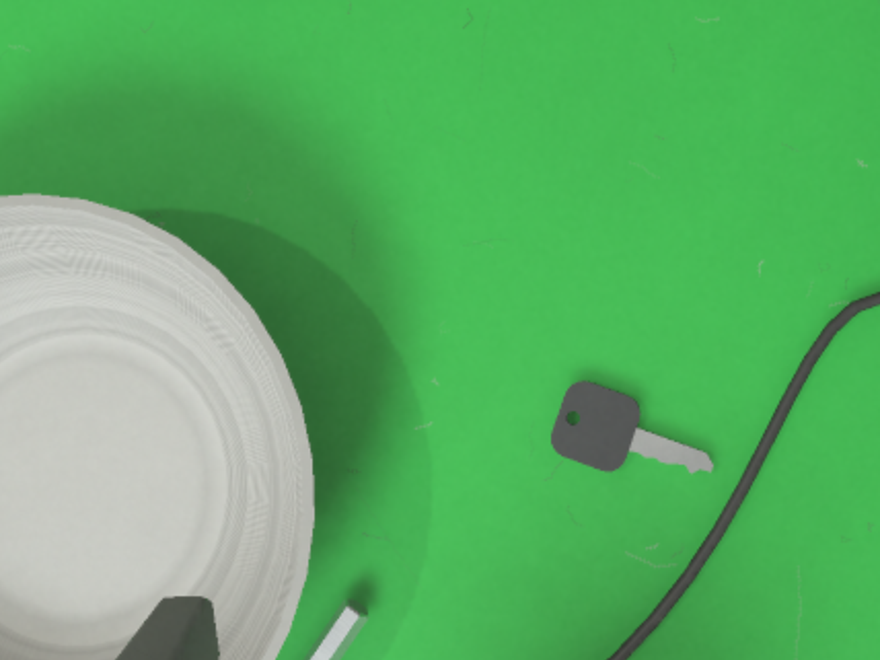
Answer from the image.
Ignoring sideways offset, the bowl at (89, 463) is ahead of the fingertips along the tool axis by 18cm.
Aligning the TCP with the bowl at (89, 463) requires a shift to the left.
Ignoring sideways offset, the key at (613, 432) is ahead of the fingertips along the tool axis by 17cm.
